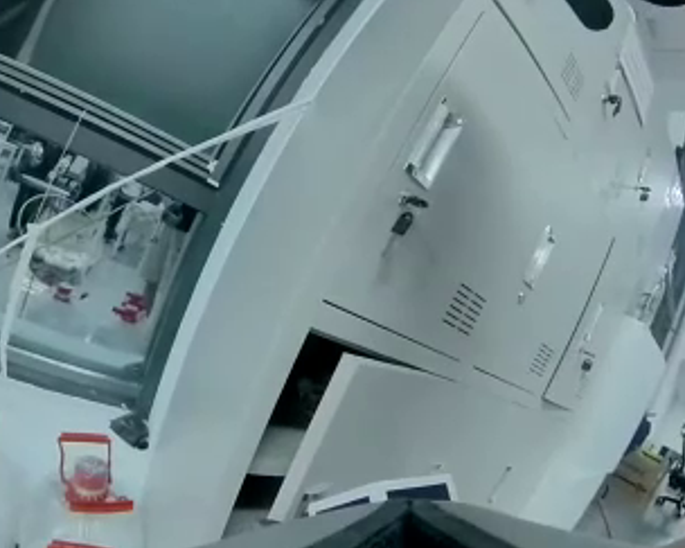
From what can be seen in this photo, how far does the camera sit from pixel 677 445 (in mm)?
3320

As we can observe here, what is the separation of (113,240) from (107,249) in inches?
1.37

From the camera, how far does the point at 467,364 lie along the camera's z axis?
0.484 metres

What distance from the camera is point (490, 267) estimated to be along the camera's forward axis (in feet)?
1.518

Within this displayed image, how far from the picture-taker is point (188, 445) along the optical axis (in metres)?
0.472

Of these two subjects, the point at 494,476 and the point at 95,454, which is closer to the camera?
the point at 95,454

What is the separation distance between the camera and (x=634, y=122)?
614 millimetres

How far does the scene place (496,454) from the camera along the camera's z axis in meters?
0.594

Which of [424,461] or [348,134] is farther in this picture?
[424,461]

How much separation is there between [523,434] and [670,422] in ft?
19.723

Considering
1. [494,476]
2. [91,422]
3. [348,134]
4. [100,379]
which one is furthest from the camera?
[100,379]

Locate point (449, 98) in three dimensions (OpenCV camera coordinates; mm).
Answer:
(119, -212, 377)

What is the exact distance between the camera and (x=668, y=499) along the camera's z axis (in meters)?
2.424

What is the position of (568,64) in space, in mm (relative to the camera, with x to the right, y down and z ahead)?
(361, -373, 464)

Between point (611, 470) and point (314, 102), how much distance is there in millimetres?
1556

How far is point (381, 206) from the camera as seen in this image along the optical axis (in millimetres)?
366

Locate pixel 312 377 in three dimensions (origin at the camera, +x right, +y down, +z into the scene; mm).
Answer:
(-71, 226, 728)

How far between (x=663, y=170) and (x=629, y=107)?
0.365 m

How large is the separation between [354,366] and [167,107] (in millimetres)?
955

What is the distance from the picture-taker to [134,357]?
3.316 ft

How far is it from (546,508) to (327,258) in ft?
3.303

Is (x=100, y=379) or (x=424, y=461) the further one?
(x=100, y=379)

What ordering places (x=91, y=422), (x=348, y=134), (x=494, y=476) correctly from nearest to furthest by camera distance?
(x=348, y=134)
(x=494, y=476)
(x=91, y=422)
